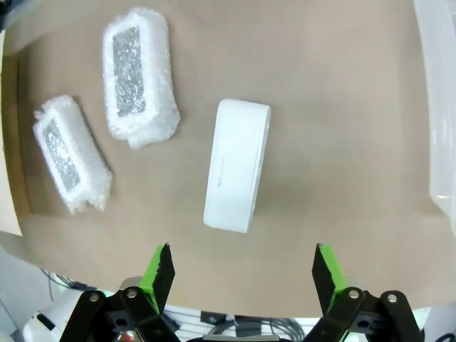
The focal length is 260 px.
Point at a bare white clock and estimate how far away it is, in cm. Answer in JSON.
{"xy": [236, 164], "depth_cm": 24.3}
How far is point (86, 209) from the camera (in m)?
0.381
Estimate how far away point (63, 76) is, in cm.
34.0
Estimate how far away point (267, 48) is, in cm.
27.8
